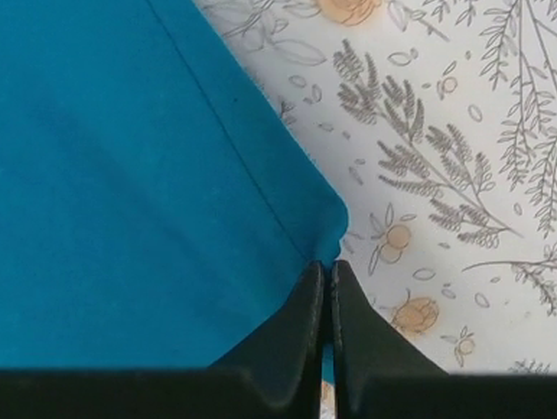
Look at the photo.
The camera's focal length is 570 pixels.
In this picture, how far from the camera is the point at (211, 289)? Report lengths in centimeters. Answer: 22.4
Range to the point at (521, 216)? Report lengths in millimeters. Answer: 242
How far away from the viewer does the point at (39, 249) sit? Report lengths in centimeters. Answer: 22.0
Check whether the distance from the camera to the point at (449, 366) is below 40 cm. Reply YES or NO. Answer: YES.
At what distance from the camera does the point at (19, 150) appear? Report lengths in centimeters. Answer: 20.9
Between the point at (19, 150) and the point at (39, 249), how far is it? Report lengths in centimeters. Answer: 3.7
